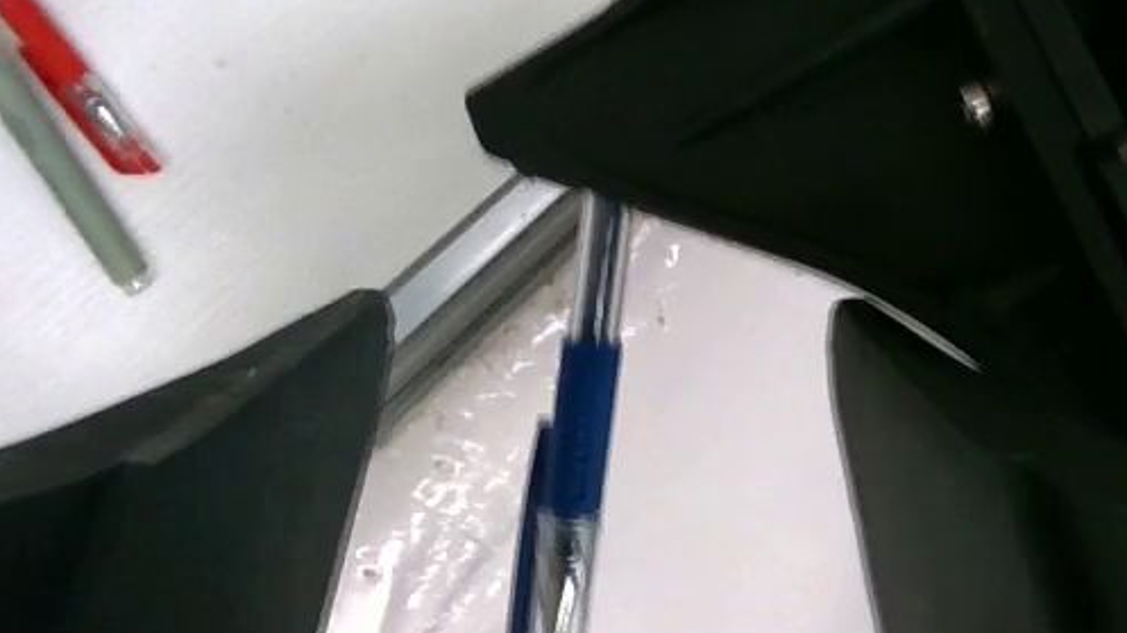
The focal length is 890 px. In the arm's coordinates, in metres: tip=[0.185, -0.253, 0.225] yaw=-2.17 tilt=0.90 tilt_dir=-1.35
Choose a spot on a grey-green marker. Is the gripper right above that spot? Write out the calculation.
Grey-green marker: at (19, 105)
Going straight down, the gripper lands at: (604, 310)
Offset right in the picture ≈ -0.057 m
Offset up in the picture ≈ 0.016 m
Picture right, in the arm's axes = (cos(yaw), sin(yaw)) = (cos(-2.17), sin(-2.17)) = (-0.564, -0.826)
Picture up, in the arm's axes = (-sin(yaw), cos(yaw)) = (0.826, -0.564)
Move = offset right · picture right + offset up · picture up = -0.057 · (-0.564, -0.826) + 0.016 · (0.826, -0.564) = (0.045, 0.038) m
Goal = tip + move = (0.185, -0.253) + (0.045, 0.038) = (0.230, -0.215) m
Distance to move = √(0.045² + 0.038²) = 0.059 m
Lined up (within 0.02 m)? 0.059 ≥ 0.02, so no
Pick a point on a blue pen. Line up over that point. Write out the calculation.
Blue pen: at (552, 559)
Going straight down, the gripper lands at: (604, 310)
Offset right in the picture ≈ -0.017 m
Offset up in the picture ≈ -0.035 m
Picture right, in the arm's axes = (cos(yaw), sin(yaw)) = (cos(-2.17), sin(-2.17)) = (-0.564, -0.826)
Picture up, in the arm's axes = (-sin(yaw), cos(yaw)) = (0.826, -0.564)
Move = offset right · picture right + offset up · picture up = -0.017 · (-0.564, -0.826) + (-0.035) · (0.826, -0.564) = (-0.019, 0.034) m
Goal = tip + move = (0.185, -0.253) + (-0.019, 0.034) = (0.166, -0.219) m
Distance to move = √((-0.019)² + 0.034²) = 0.039 m
Lined up before the move (within 0.02 m)? 0.039 ≥ 0.02, so no
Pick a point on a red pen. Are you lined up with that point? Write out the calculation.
Red pen: at (94, 110)
Going straight down, the gripper lands at: (604, 310)
Offset right in the picture ≈ -0.039 m
Offset up in the picture ≈ 0.012 m
Picture right, in the arm's axes = (cos(yaw), sin(yaw)) = (cos(-2.17), sin(-2.17)) = (-0.564, -0.826)
Picture up, in the arm's axes = (-sin(yaw), cos(yaw)) = (0.826, -0.564)
Move = offset right · picture right + offset up · picture up = -0.039 · (-0.564, -0.826) + 0.012 · (0.826, -0.564) = (0.032, 0.025) m
Goal = tip + move = (0.185, -0.253) + (0.032, 0.025) = (0.217, -0.228) m
Distance to move = √(0.032² + 0.025²) = 0.041 m
Lined up (within 0.02 m)? 0.041 ≥ 0.02, so no
